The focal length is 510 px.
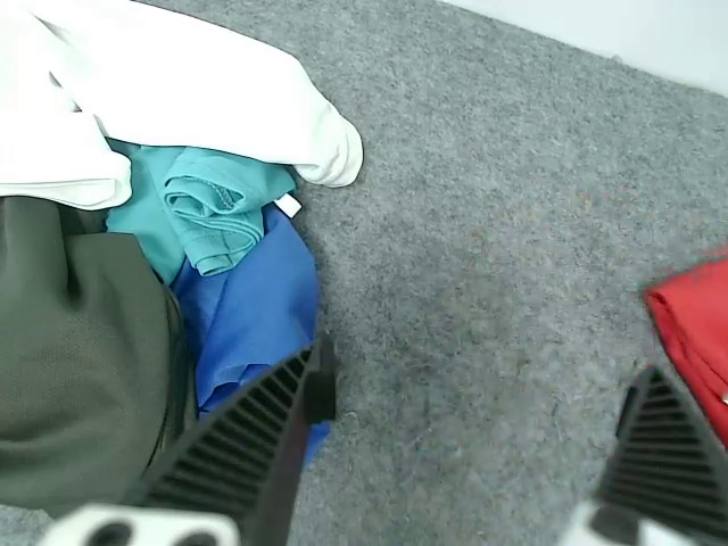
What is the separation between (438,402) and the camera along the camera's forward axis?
319mm

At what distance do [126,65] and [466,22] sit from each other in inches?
11.21

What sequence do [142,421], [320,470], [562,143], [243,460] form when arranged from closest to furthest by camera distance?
[243,460] < [142,421] < [320,470] < [562,143]

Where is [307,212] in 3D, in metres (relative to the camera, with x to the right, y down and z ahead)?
(-0.037, -0.041, 0.340)

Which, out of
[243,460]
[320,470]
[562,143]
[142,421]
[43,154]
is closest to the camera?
[243,460]

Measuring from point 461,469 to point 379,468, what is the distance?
2.00 inches

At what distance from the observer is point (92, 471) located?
0.702ft

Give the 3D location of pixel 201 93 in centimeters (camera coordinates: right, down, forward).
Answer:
(-8.5, -9.5, 27.3)

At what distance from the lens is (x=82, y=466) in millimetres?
213

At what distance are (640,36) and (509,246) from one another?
23.3 cm

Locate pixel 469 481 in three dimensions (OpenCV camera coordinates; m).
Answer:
(0.063, 0.124, 0.307)

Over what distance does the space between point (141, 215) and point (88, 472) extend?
124mm

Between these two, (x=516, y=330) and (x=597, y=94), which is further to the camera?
(x=597, y=94)

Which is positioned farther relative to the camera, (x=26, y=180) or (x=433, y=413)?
(x=433, y=413)

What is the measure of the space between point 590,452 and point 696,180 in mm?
254

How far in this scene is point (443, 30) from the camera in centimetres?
42.1

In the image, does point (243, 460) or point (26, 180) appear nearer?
point (243, 460)

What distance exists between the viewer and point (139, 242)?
0.244m

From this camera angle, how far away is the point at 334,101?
1.227ft

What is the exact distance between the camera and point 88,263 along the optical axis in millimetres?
227

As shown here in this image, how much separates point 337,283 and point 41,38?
0.202 metres

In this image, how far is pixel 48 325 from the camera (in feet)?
0.668

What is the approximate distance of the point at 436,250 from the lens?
0.353m
